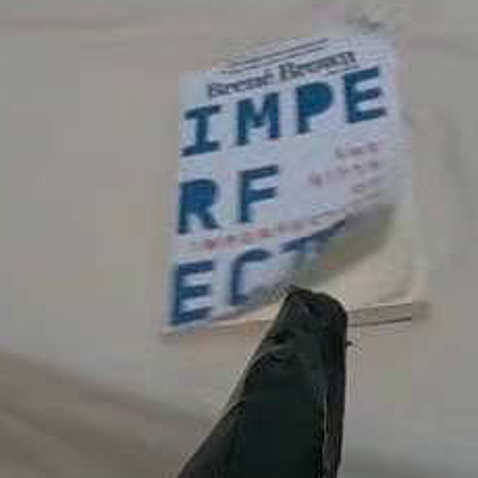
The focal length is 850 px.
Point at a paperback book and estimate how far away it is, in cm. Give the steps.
Pixel: (285, 183)
Edges: (177, 181), (409, 174)
Apparent size = √((409 − 177)² + (181 − 174)²) = 232 px
Physical size ≈ 14.1 cm
Depth = focal length × physical size ÷ apparent size = 850 × 14.1 ÷ 232 = 51.7 cm
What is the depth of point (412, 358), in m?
0.445
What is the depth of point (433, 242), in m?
0.487
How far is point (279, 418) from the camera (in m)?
0.075
